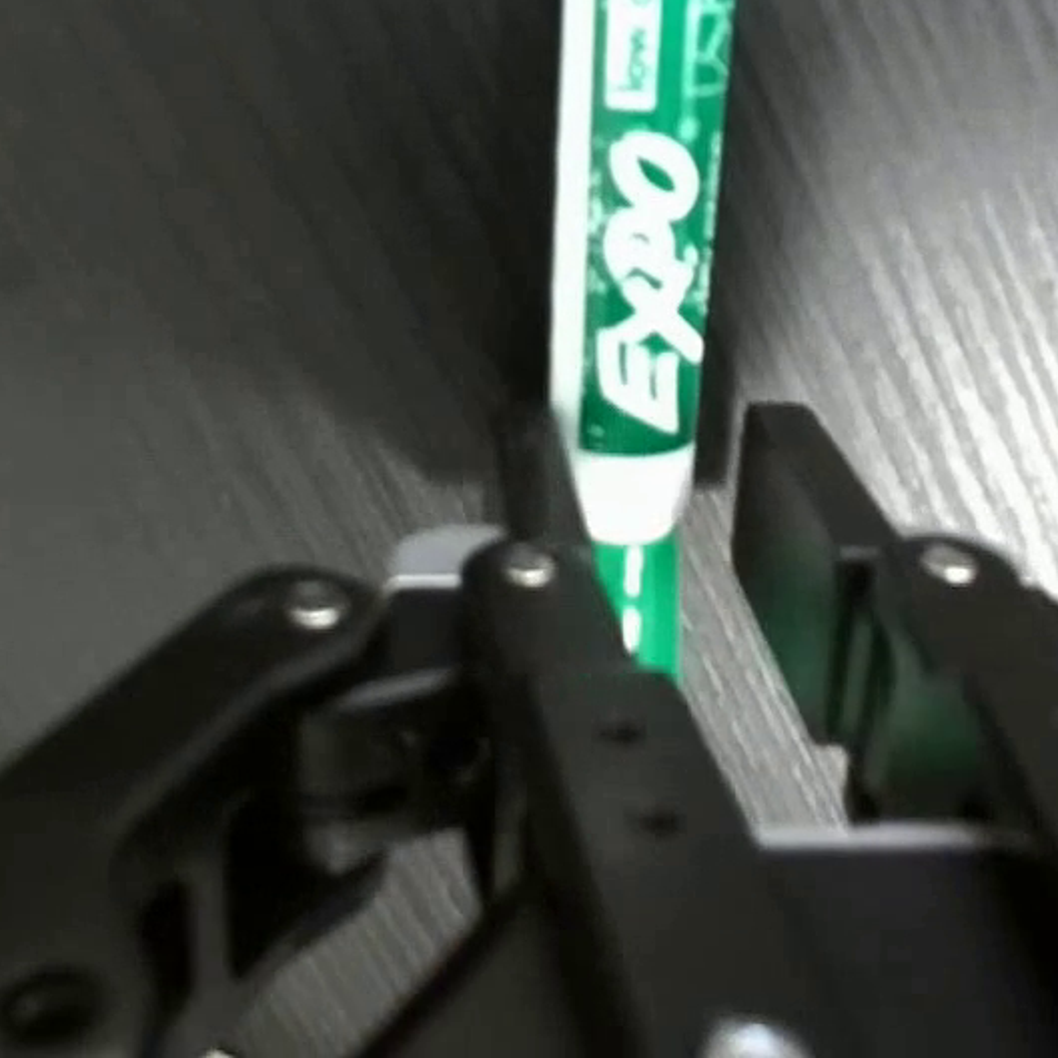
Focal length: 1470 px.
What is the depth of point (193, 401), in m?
0.176
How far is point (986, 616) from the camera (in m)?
0.119
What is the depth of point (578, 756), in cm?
9.5
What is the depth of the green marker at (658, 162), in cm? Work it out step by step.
Actual size: about 1.7 cm
Opposite edges: (555, 153), (721, 168)
Size in pixels = sqrt((721 - 555)^2 + (168 - 153)^2) = 167 px
Distance = focal length * actual size / size in pixels = 1470 * 1.7 / 167 = 15.0 cm
